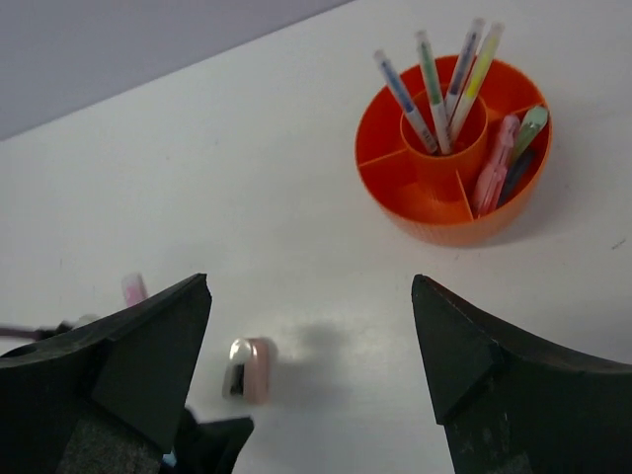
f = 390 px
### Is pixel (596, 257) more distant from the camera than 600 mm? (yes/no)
No

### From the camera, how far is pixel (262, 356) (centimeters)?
About 39.8 cm

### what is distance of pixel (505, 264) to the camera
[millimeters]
About 352 mm

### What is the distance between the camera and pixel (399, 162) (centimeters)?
About 32.5 cm

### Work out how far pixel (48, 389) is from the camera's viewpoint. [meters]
About 0.064 m

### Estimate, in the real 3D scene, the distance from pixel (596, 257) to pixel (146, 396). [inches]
About 14.2 in

